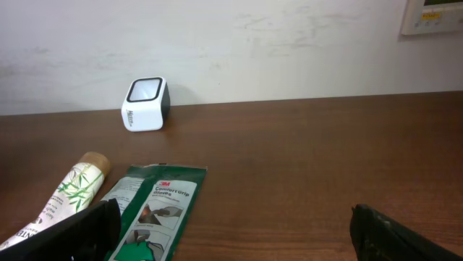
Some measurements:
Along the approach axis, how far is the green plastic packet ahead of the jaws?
Approx. 195 millimeters.
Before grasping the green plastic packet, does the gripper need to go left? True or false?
True.
